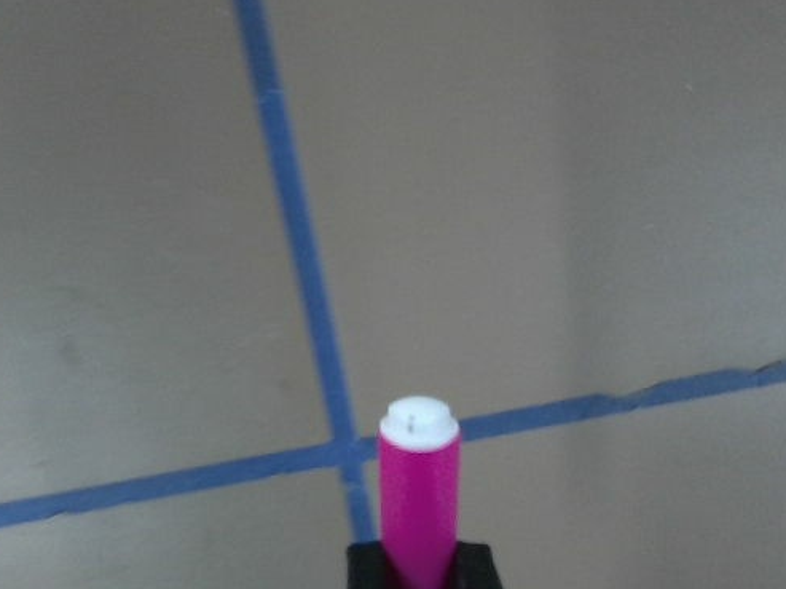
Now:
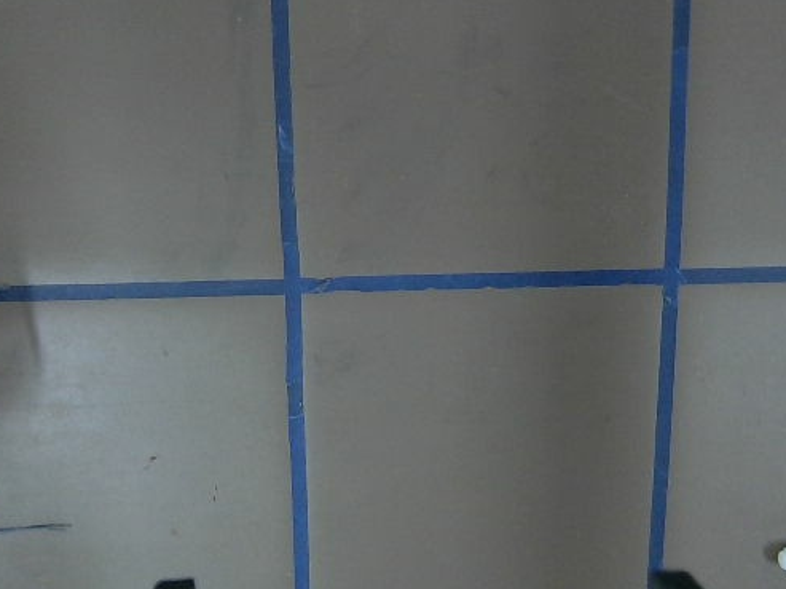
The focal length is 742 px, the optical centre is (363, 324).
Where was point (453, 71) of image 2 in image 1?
out of view
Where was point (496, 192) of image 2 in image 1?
[74, 368]
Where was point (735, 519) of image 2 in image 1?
out of view
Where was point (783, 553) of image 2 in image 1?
out of view
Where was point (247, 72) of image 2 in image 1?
out of view
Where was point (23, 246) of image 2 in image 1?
out of view
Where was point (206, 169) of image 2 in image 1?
out of view
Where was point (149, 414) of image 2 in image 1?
out of view
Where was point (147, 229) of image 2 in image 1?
out of view
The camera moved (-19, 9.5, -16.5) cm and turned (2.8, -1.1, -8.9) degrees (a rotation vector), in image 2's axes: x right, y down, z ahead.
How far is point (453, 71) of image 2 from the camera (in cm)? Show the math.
In image 1: out of view, so can't triangulate
Estimated depth ≈ 44.0 cm
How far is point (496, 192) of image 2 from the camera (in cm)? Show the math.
In image 1: (74, 368)
Lens distortion: small
Without the rotation = (74, 368) rotated by (-2.8, 1.1, 8.9) degrees = (83, 360)
Parallax in x = 83 - 496 = -413 px
Pixels from centre = 83 - 363 = -280 px
Depth = (focal length × move right - pixels from centre × move ahead) / parallax = (742 × (-19) - (-280) × (-16.5)) / (-413) = (-14098 - 4620) / (-413) = -18718 / (-413) = 45.3 cm
